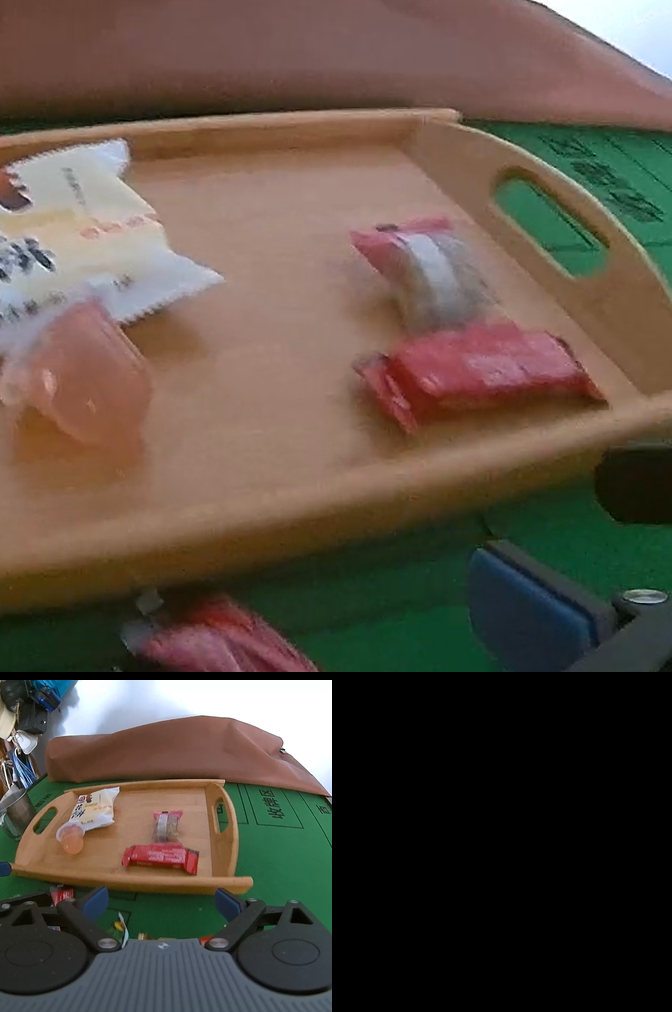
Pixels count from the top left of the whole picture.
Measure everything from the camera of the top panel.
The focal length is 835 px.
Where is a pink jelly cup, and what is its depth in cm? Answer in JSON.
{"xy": [84, 385], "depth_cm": 24.5}
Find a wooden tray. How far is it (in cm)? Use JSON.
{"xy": [218, 545], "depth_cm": 21.6}
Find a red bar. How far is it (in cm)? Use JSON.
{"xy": [481, 372], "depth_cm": 27.1}
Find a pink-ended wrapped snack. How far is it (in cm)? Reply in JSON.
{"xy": [425, 279], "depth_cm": 30.2}
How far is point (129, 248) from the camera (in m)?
0.296
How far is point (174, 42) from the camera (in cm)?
47.7
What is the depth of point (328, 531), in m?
0.228
